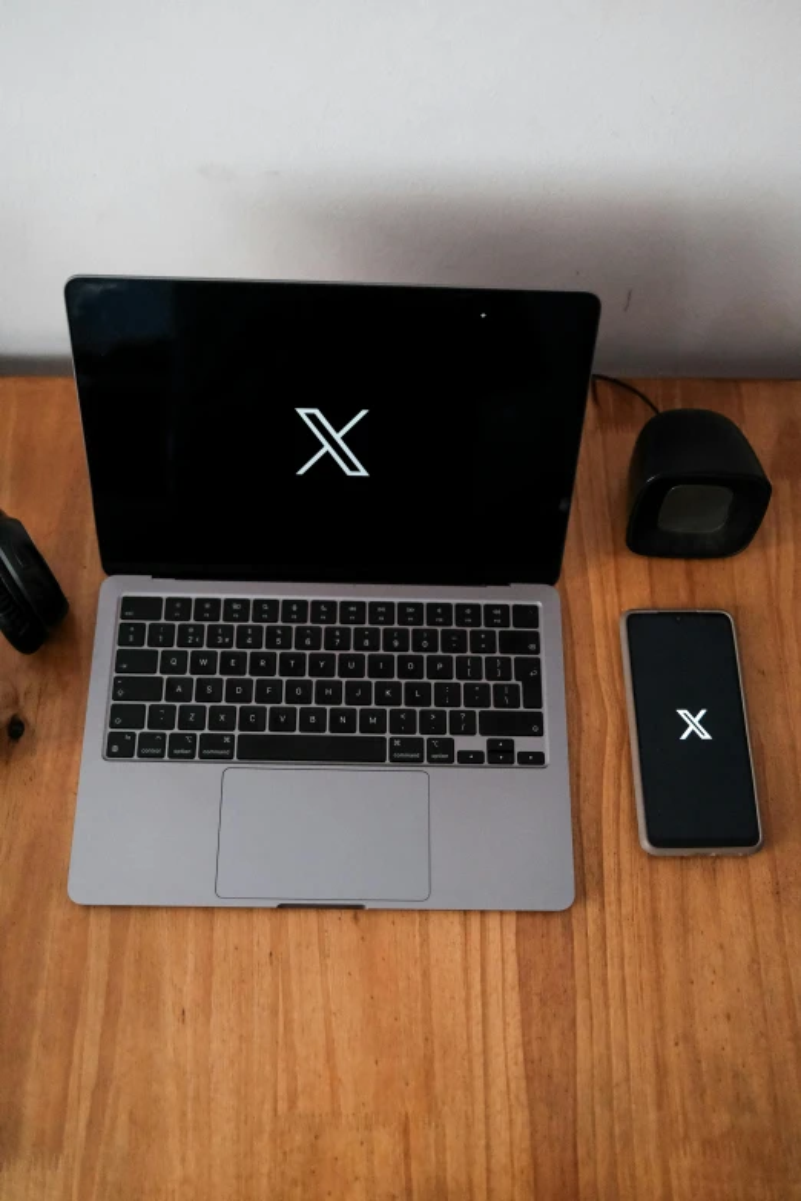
For the smartphone, the width is 7.1 centimetres.
For the laptop, the width is 27.8 centimetres.
Of the black keycap seen at column 312, row 749 and the smartphone, the bigger one in real life is the smartphone.
